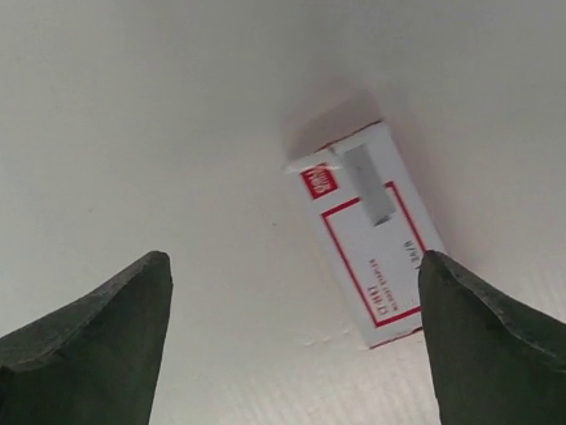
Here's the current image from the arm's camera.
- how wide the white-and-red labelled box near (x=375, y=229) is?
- The white-and-red labelled box near (x=375, y=229): about 36 mm.
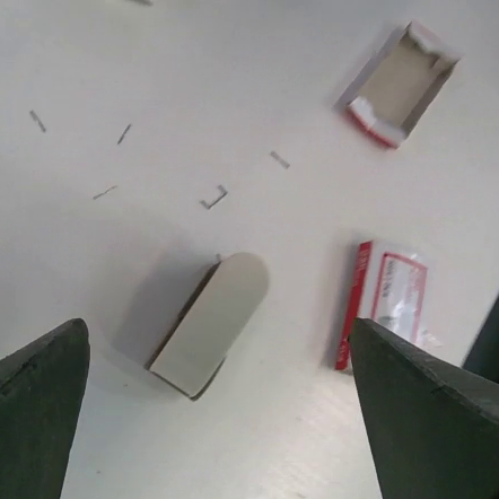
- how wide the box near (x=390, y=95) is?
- The box near (x=390, y=95): about 43 mm.
